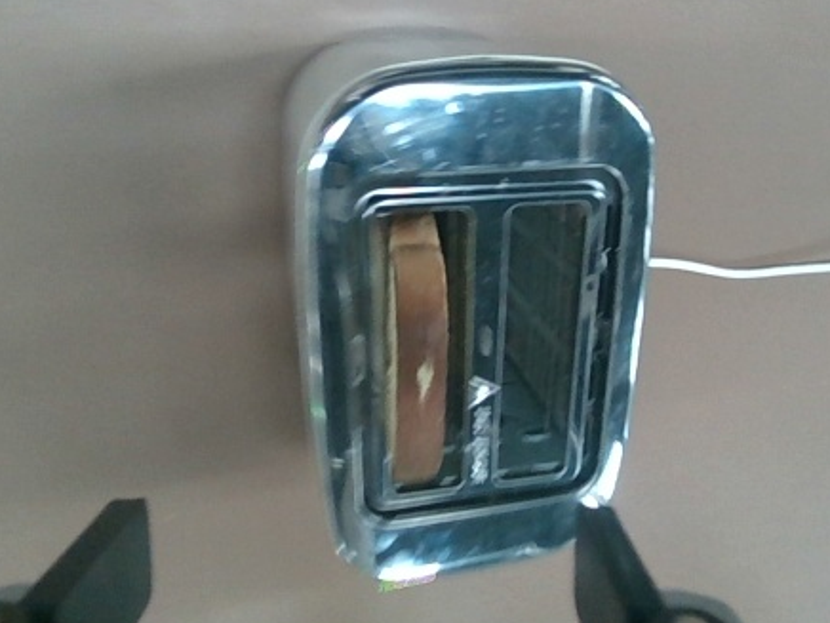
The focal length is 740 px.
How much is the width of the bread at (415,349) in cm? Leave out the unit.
2.2
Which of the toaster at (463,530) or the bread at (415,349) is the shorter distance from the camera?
bread
